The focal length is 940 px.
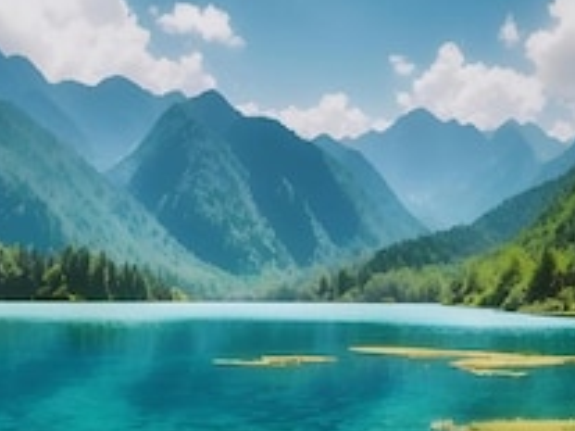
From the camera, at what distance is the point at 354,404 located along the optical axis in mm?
60050

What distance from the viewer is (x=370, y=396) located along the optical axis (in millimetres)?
64780

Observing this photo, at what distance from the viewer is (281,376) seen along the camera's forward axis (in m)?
78.5

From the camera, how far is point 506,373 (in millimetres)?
80769

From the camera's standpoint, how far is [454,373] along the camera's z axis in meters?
81.1

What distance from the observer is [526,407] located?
59.3 meters

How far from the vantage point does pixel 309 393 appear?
2605 inches

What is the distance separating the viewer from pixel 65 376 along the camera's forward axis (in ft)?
252
